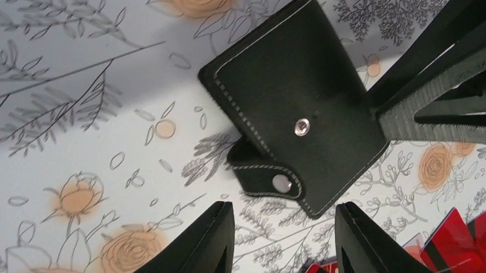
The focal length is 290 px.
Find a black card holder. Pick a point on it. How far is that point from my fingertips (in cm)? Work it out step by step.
Where the fingertips would meet: at (286, 217), depth ≈ 9.5 cm
Black card holder: at (282, 82), depth ≈ 13.8 cm
Forward = object depth - fingertip depth = 13.8 - 9.5 = 4.3 cm
Right of the fingertips ≈ -0.1 cm
Down from the fingertips ≈ -5.0 cm
Total distance = √(forward² + right² + down²) = √(4.3² + (-0.1)² + (-5.0)²) = 6.6 cm
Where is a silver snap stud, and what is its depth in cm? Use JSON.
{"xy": [280, 181], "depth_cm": 13.8}
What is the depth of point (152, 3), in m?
0.130
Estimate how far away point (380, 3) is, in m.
0.184
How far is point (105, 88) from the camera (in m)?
0.127
